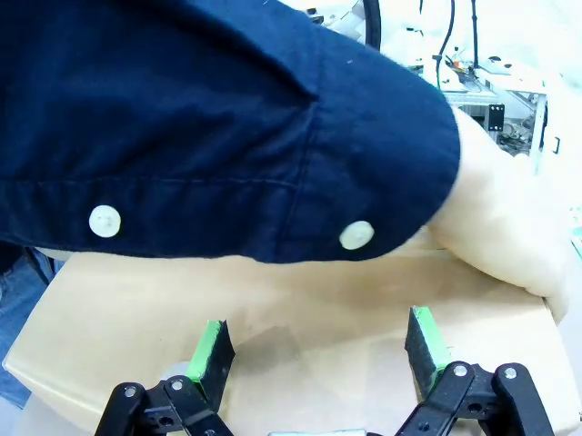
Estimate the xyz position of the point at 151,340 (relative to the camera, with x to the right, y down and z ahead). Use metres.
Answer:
(-0.077, 0.065, 0.164)

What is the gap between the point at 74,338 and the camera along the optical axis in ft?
0.54

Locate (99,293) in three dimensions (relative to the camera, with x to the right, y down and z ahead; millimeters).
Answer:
(-133, 49, 199)

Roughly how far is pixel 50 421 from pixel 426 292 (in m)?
0.34

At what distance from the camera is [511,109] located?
262.3 centimetres

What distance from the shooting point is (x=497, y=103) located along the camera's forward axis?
134.2cm

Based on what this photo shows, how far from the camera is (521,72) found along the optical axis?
5.144 ft

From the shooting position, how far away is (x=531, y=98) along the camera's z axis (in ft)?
4.70

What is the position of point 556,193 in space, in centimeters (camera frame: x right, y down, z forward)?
(52.1, -5.9, 49.4)

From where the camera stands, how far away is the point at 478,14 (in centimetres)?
220.7

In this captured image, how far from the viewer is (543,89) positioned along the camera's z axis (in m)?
1.23

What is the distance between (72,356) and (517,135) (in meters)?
3.32

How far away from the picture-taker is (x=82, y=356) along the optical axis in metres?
0.15

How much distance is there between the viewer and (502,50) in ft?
7.61
